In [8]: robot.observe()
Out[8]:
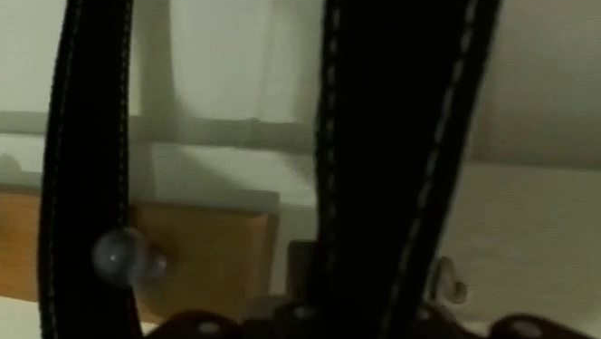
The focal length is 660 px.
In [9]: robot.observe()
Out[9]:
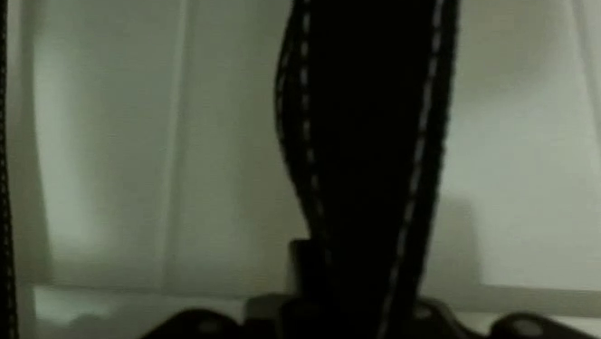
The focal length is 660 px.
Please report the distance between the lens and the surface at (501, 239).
26.0 centimeters
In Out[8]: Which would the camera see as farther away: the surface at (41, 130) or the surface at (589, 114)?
the surface at (41, 130)
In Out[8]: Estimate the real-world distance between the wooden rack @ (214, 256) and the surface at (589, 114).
13.4 centimeters
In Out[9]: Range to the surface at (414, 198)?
12.4 centimeters
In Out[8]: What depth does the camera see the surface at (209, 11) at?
27.1 centimeters
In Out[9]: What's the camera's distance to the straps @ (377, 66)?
12.6 centimeters
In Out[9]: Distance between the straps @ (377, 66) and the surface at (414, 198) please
2.5 centimeters
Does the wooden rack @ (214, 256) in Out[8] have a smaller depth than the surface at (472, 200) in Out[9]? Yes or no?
yes
